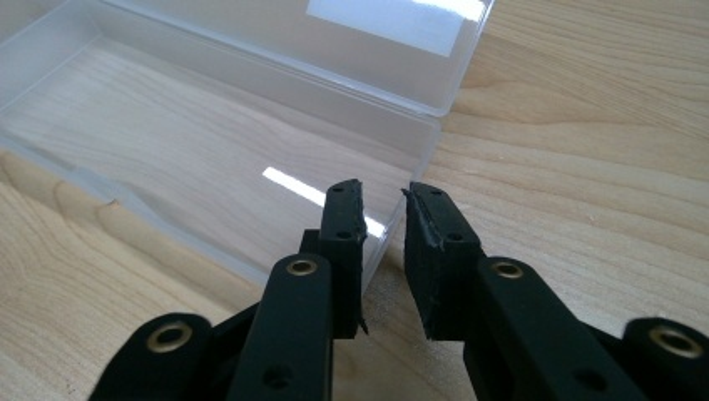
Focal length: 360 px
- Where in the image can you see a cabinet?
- cabinet not visible
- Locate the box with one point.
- (x=209, y=142)
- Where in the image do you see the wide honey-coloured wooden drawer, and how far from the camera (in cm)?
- not visible
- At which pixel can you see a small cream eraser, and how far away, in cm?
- not found
